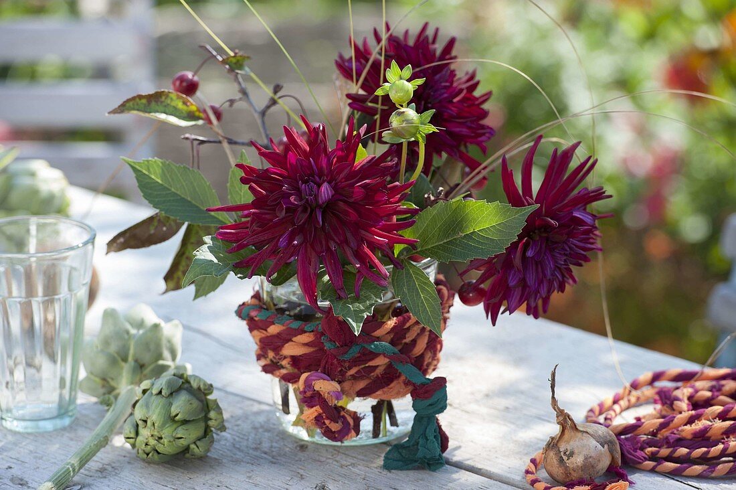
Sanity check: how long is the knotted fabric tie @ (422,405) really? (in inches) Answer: about 4.4 in
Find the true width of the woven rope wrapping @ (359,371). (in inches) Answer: about 4.4 in
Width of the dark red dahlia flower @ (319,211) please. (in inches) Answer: about 4.1 in
